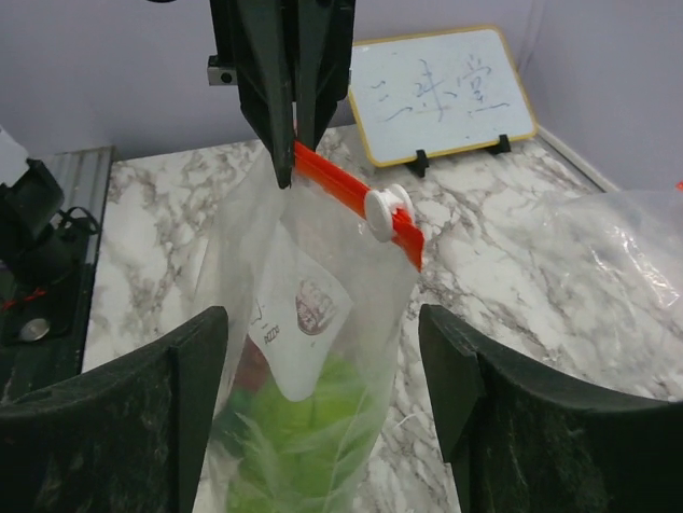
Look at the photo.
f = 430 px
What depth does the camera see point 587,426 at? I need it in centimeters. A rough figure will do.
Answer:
It's about 5 centimeters away.
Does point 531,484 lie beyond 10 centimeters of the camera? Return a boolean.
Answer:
false
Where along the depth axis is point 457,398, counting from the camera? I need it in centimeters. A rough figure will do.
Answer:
It's 10 centimeters away.
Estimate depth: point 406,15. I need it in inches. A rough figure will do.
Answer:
27 inches from the camera.
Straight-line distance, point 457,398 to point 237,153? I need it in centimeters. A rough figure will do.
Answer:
They're about 67 centimeters apart.
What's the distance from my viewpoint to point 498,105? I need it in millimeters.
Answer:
That's 692 millimeters.
